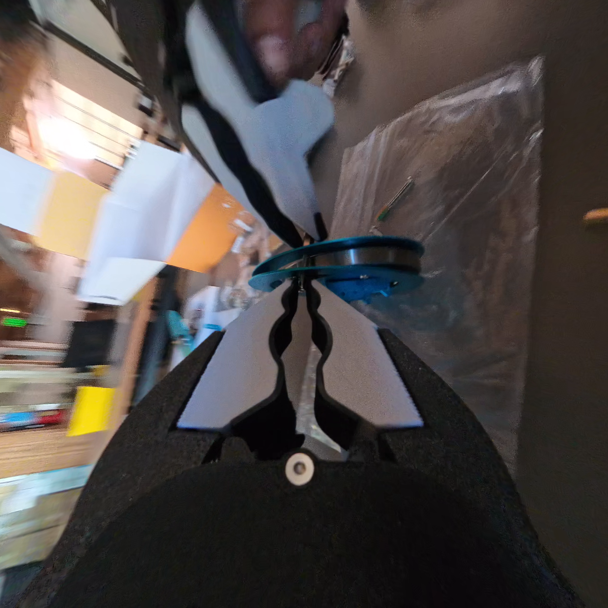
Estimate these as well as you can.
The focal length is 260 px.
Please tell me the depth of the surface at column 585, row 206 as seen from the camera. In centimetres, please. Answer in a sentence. From the lens, the surface at column 585, row 206 is about 13.8 cm away.
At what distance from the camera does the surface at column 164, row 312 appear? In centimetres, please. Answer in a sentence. The surface at column 164, row 312 appears at a camera distance of 122.1 cm.
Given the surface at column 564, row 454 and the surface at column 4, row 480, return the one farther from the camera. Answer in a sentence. Between the surface at column 564, row 454 and the surface at column 4, row 480, the object deeper in the scene is the surface at column 4, row 480.
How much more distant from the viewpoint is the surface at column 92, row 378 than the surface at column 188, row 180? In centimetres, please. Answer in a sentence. Seen from the camera, the surface at column 92, row 378 lies further off than the surface at column 188, row 180 by about 326.3 cm.
